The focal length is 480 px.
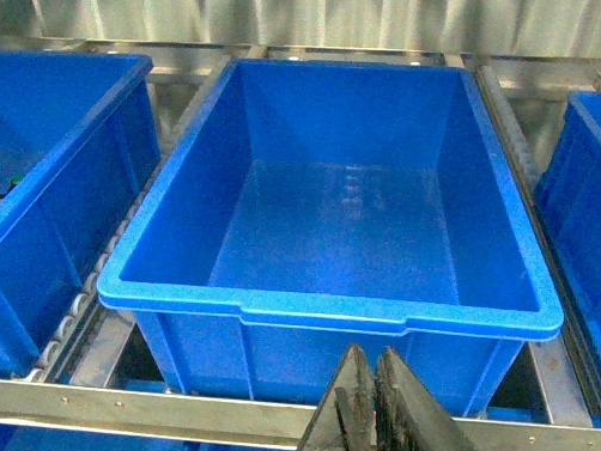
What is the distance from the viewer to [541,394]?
1.423 ft

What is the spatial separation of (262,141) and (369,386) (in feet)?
2.566

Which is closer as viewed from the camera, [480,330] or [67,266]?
[480,330]

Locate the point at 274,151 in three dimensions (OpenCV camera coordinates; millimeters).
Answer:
(-44, -129, 850)

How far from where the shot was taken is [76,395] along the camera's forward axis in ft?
1.445

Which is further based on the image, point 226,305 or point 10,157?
point 10,157

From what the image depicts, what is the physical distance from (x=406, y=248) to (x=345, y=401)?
604mm

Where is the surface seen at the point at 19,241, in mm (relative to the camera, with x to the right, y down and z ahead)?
(-274, 16, 478)

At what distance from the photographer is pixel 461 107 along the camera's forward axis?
2.318 feet

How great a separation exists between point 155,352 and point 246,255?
0.794 ft

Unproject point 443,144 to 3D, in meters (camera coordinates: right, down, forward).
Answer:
(0.237, -0.134, 0.788)

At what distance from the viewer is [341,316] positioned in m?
0.334

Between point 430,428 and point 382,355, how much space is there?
21mm

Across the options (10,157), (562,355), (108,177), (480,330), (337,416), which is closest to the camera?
(337,416)

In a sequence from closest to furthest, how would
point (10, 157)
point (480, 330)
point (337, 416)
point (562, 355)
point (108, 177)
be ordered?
point (337, 416) < point (480, 330) < point (562, 355) < point (108, 177) < point (10, 157)

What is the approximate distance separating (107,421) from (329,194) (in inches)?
18.46

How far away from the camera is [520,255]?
0.412 meters

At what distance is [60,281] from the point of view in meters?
0.545

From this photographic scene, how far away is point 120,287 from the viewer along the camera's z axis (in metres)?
0.379

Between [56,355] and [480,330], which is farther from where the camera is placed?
[56,355]

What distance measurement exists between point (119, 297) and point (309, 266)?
0.307 m

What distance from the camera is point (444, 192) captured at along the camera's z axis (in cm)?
72.9

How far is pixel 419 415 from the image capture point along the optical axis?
2.88 inches
